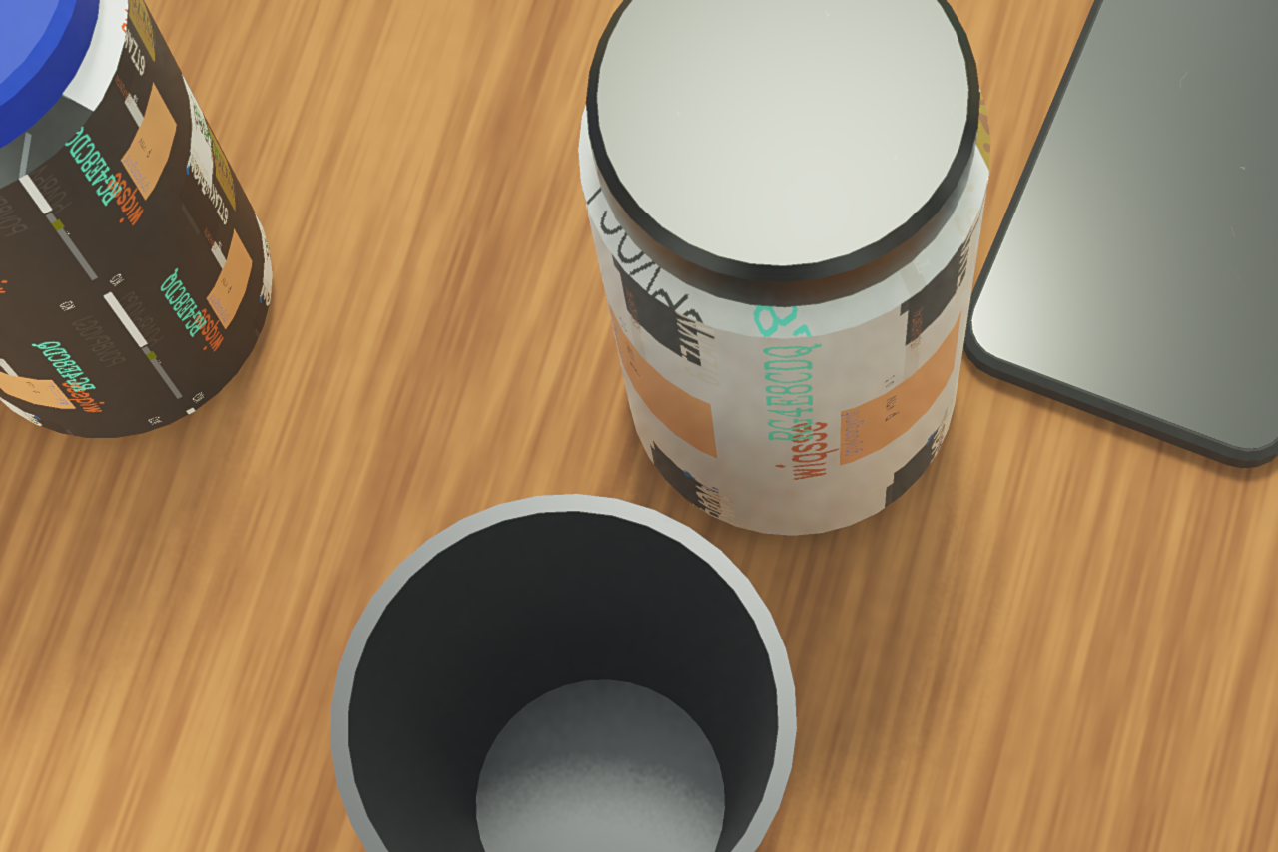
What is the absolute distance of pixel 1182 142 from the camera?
0.552 m

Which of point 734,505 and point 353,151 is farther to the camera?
point 353,151

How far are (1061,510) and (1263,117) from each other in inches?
3.71

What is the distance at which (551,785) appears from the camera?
1.716 feet

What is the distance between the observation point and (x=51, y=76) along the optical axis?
1.392 feet

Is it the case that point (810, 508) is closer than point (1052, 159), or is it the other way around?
point (810, 508)

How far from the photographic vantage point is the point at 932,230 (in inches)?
16.33

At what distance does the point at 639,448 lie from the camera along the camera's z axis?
548 millimetres

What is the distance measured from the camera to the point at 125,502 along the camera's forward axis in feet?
1.809

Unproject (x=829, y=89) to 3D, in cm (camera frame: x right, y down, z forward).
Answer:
(3.0, -5.3, 41.5)

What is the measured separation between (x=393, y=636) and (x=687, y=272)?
0.091 metres

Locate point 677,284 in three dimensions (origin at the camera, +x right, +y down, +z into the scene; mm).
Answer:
(6, -23, 425)

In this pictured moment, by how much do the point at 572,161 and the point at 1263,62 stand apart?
0.483 ft

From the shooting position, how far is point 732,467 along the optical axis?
49.6 cm

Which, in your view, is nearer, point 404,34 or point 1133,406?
point 1133,406

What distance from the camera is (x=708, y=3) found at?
1.381 feet

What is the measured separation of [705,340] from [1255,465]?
0.506 ft
